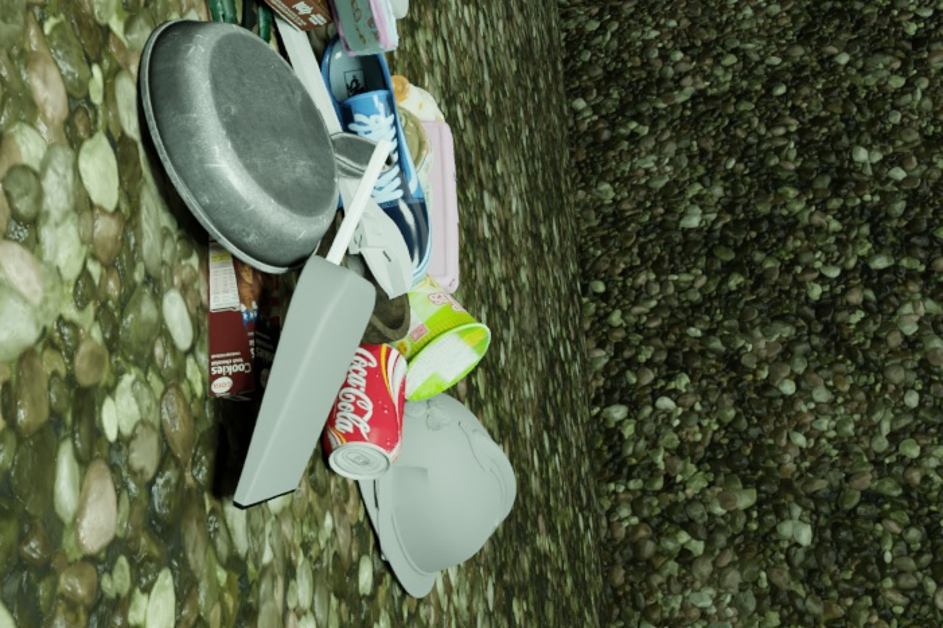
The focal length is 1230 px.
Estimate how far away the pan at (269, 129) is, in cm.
90.7
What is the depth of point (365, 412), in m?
0.999
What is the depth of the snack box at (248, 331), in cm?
84.5
